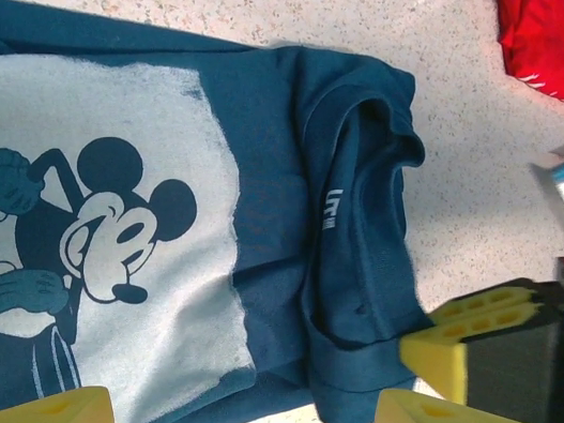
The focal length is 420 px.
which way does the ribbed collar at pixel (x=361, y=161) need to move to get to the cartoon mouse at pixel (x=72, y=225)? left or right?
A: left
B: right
A
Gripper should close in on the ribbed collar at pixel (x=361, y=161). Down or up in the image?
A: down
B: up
B
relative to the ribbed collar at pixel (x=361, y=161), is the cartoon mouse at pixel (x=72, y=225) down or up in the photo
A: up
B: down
B
